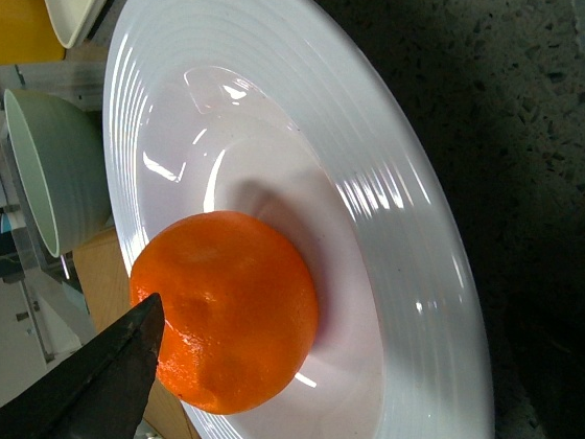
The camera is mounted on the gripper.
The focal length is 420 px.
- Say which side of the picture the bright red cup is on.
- Left side, but it's pale green, not red
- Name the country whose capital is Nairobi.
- Nairobi is the capital of Kenya.
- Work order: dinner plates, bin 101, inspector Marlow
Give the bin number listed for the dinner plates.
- bin 101
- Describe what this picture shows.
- A round orange object sits on a shiny white plate on a dark speckled surface, with a pale green cup nearby and a black gripper finger at the lower left.
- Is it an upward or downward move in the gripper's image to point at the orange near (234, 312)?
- Shift down.
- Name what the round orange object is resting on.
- a white plate
